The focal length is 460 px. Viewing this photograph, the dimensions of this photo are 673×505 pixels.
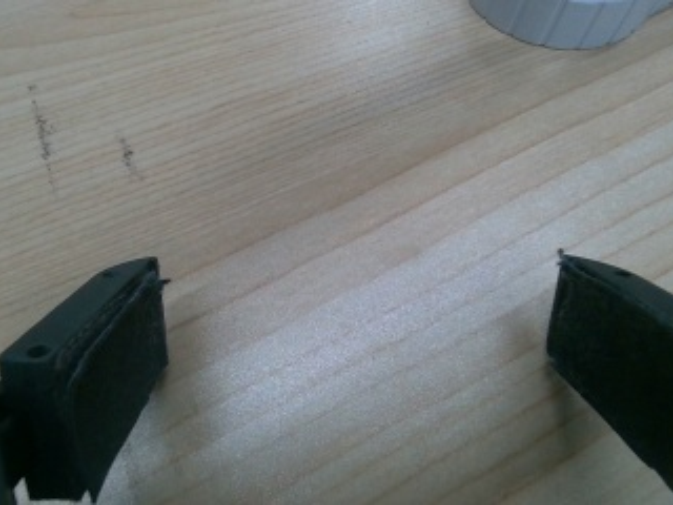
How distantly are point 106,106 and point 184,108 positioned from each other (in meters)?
0.02

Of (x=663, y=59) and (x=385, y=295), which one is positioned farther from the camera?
(x=663, y=59)

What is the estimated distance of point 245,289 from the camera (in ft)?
0.35

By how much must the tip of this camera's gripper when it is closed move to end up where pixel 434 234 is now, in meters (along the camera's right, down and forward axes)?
(0.022, -0.012, 0.001)

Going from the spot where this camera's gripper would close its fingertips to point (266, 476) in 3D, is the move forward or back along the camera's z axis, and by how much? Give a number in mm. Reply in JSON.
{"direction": "back", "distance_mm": 22}

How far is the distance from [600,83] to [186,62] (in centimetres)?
12.3

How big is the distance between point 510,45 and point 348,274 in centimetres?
9.1

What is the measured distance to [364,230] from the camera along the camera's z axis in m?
0.12

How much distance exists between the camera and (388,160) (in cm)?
12.4

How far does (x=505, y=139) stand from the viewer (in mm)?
128

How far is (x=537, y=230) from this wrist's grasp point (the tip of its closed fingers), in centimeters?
4.9

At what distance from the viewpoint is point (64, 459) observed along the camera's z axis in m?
0.06

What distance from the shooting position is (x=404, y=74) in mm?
137

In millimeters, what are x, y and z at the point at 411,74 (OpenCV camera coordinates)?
(22, -53, 137)

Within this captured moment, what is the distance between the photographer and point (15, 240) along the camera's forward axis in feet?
0.36

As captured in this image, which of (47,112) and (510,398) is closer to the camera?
(510,398)

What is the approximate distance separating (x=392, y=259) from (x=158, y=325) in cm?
5.6

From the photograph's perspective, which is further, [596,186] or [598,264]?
[596,186]

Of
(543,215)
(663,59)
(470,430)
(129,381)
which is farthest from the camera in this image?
(663,59)

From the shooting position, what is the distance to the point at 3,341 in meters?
0.10

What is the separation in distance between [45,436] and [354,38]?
132 millimetres

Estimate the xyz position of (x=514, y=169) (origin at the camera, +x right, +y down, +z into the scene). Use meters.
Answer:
(0.047, -0.022, 0.124)

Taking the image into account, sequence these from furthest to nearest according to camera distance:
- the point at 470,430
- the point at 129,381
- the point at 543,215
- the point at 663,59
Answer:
the point at 663,59
the point at 543,215
the point at 470,430
the point at 129,381

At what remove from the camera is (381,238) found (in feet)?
0.38

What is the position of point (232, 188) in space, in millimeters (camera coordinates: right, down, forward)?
(-28, -17, 119)

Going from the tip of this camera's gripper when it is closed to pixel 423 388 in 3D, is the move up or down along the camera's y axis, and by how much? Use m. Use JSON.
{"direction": "down", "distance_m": 0.022}
